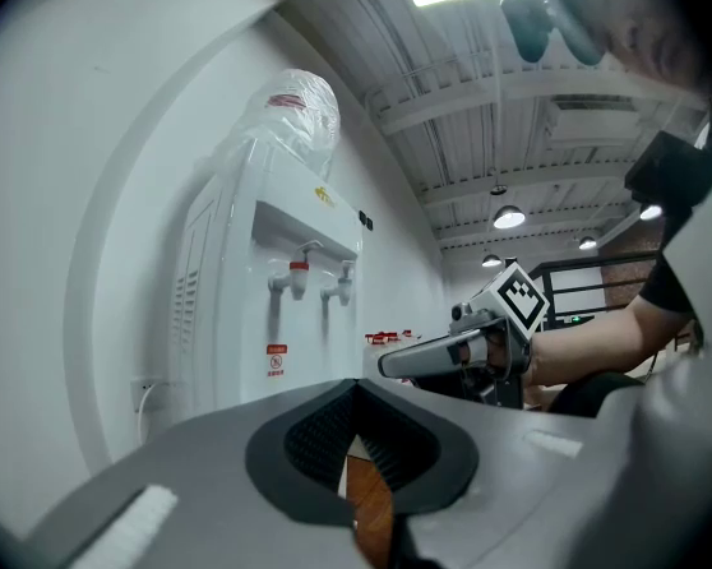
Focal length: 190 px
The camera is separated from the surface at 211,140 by 48.4cm.
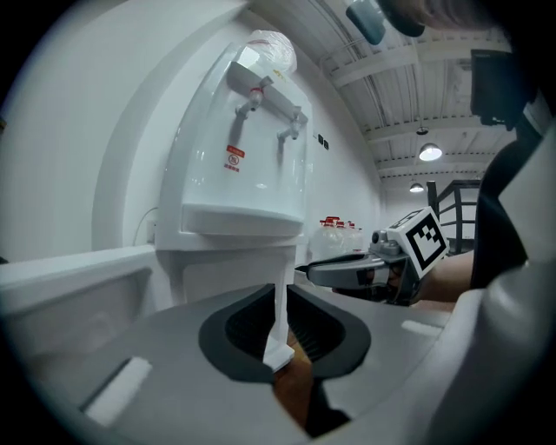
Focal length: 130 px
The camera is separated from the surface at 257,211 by 17.3cm.
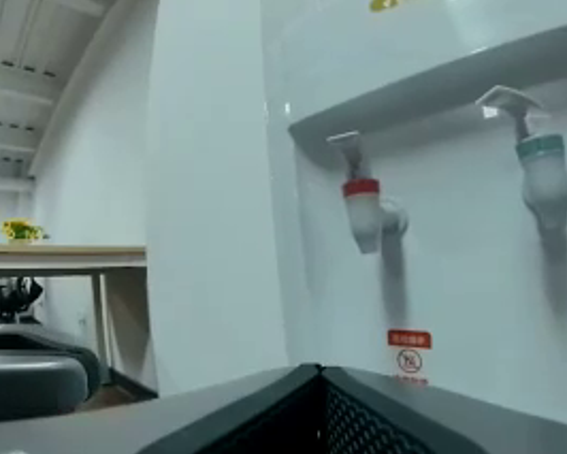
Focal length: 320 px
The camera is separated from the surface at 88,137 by 237.2cm.
